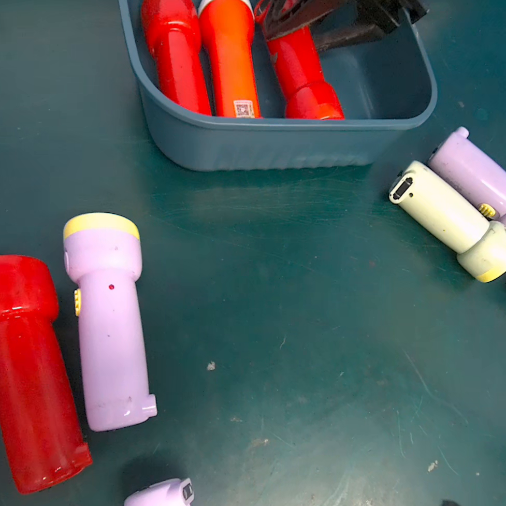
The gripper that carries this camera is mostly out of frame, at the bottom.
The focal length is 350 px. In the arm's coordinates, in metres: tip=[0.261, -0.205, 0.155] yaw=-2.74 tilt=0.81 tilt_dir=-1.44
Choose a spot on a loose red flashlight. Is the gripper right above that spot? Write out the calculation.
Loose red flashlight: pixel (21, 370)
Going straight down, the gripper lands at: (202, 452)
Error right in the image ≈ -0.099 m
Error up in the image ≈ 0.042 m
Image right, in the arm's axes = (cos(yaw), sin(yaw)) = (cos(-2.74), sin(-2.74)) = (-0.920, -0.391)
Image up, in the arm's axes = (-sin(yaw), cos(yaw)) = (0.391, -0.920)
Move = error right × image right + error up × image up = -0.099 × (-0.920, -0.391) + 0.042 × (0.391, -0.920) = (0.108, 0.000) m
Goal = tip + move = (0.261, -0.205) + (0.108, 0.000) = (0.369, -0.205) m
Distance to move = √(0.108² + 0.000²) = 0.108 m
Lined up (within 0.02 m)? 0.108 ≥ 0.02, so no
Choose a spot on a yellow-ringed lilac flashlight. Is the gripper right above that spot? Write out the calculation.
Yellow-ringed lilac flashlight: pixel (108, 322)
Going straight down, the gripper lands at: (202, 452)
Error right in the image ≈ -0.060 m
Error up in the image ≈ 0.068 m
Image right, in the arm's axes = (cos(yaw), sin(yaw)) = (cos(-2.74), sin(-2.74)) = (-0.920, -0.391)
Image up, in the arm's axes = (-sin(yaw), cos(yaw)) = (0.391, -0.920)
Move = error right × image right + error up × image up = -0.060 × (-0.920, -0.391) + 0.068 × (0.391, -0.920) = (0.082, -0.039) m
Goal = tip + move = (0.261, -0.205) + (0.082, -0.039) = (0.343, -0.244) m
Distance to move = √(0.082² + (-0.039)²) = 0.091 m
Lined up (within 0.02 m)? 0.091 ≥ 0.02, so no
